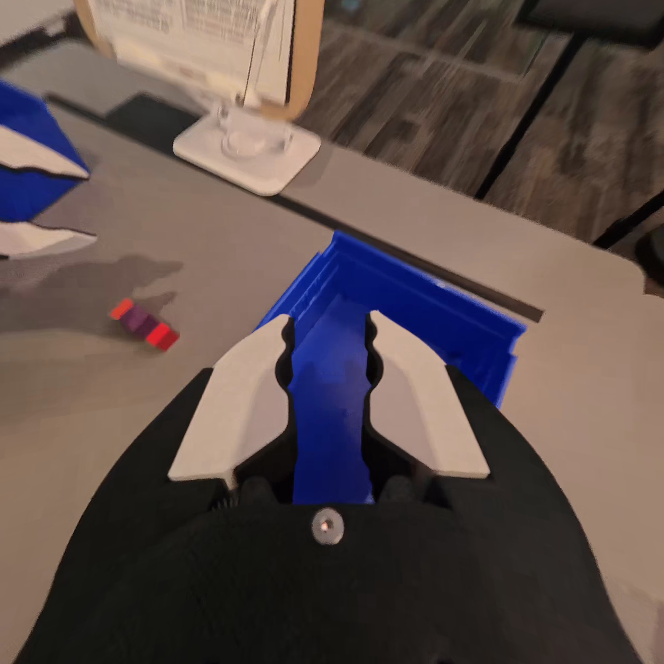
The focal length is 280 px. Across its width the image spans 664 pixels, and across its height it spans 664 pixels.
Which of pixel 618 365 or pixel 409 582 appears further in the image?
pixel 618 365

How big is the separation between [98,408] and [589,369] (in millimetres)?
597

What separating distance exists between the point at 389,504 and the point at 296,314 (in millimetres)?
261

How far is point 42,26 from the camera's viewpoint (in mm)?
1979

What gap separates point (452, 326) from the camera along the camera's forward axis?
311 millimetres

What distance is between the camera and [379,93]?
6.004 feet

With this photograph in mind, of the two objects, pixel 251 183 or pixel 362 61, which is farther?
pixel 362 61

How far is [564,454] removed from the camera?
1.026ft

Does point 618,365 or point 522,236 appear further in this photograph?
point 522,236

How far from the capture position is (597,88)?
1.91 metres

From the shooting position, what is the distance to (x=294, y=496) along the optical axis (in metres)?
0.29

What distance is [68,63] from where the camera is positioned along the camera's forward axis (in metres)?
0.58

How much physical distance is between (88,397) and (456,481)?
0.41 m

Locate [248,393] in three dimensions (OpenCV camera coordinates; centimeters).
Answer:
(-2.5, 1.8, 8.4)

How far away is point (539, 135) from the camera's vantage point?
1686 millimetres

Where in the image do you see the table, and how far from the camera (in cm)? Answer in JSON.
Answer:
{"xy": [222, 230], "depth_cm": 42.5}

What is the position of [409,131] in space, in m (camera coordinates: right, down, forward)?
(0.466, -1.207, 1.678)

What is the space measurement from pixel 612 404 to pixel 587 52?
10.632ft
